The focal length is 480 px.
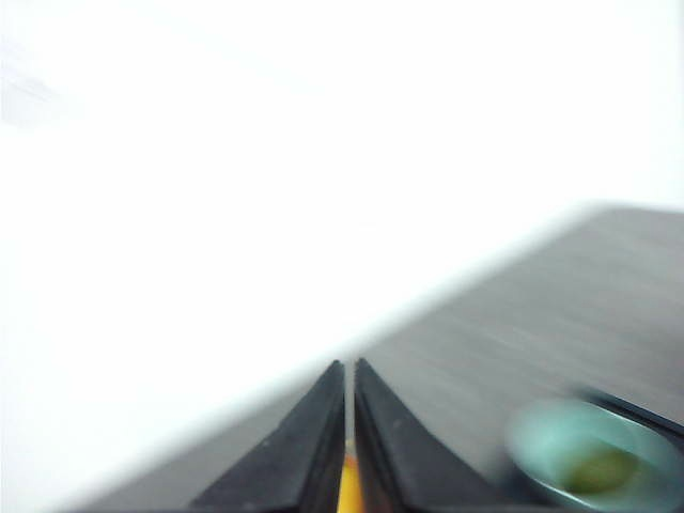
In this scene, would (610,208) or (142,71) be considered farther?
(610,208)

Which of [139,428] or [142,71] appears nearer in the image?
[142,71]

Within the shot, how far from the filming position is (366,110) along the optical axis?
811mm

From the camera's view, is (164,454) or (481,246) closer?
(164,454)

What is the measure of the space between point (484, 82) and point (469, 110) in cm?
5.9

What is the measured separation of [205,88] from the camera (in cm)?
67.9

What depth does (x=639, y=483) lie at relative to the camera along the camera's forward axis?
0.48 metres

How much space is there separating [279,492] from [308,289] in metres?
0.75

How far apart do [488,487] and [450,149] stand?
891 mm

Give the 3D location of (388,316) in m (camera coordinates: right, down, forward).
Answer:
(0.073, 0.113, 0.914)

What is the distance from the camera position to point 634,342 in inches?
26.92

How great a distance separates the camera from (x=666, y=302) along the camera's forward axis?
75.3 centimetres

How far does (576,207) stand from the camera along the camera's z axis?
1.07 m

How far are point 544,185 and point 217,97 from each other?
694 mm

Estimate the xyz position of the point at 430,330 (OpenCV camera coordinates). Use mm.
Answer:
(141, 130, 853)

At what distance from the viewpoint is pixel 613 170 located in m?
1.02

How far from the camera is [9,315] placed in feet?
1.95
